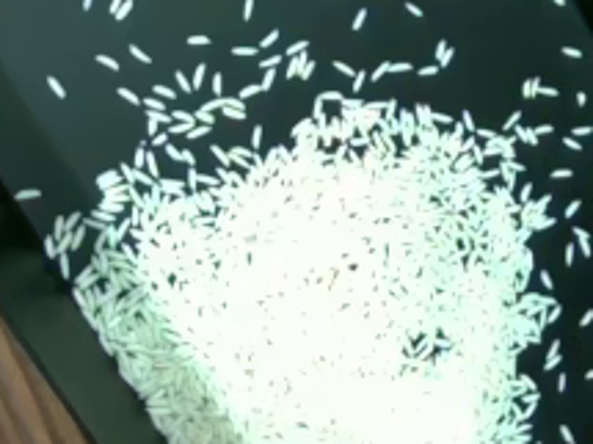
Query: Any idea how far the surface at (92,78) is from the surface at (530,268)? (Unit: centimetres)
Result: About 13.5cm apart.
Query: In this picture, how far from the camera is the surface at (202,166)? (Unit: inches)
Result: Roughly 9.6in from the viewpoint.
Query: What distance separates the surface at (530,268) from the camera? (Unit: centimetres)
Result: That's 26.2cm.
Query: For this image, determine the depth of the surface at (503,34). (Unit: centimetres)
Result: I'd estimate 25.6cm.
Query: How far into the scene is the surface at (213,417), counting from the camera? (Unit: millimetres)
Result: Estimated at 249mm.
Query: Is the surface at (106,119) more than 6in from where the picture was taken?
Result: Yep.
